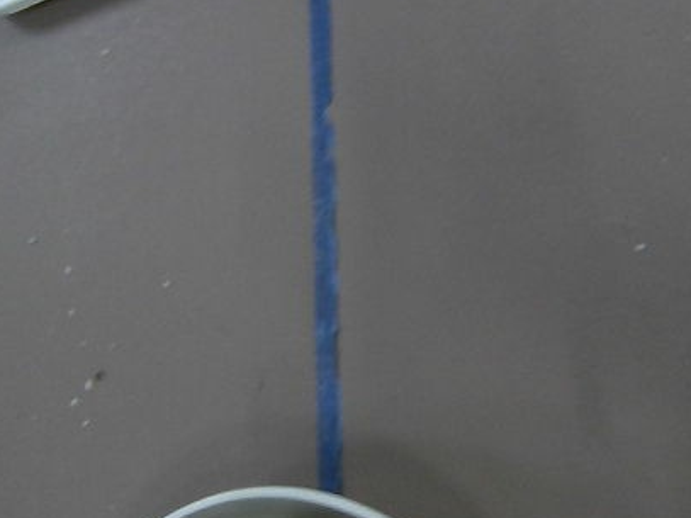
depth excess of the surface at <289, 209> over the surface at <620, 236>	6 cm
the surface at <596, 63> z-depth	25 cm
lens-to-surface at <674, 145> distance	24 cm
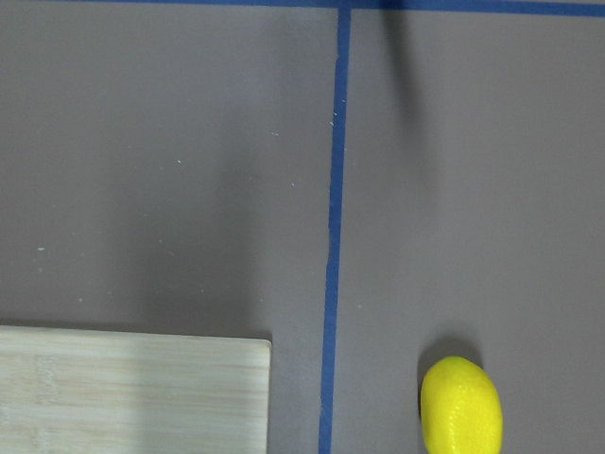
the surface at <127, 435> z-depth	33 cm
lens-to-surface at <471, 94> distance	34 cm
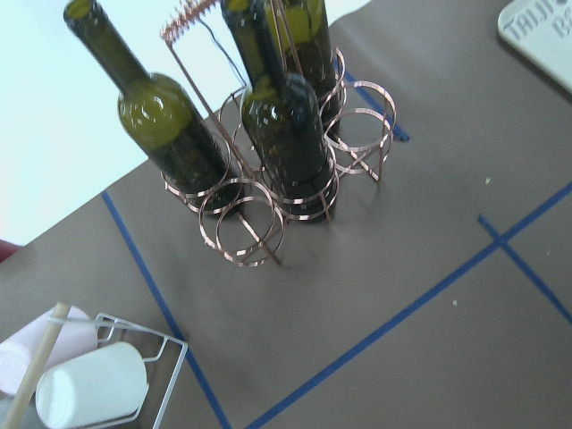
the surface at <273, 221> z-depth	56 cm
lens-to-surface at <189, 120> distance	42 cm
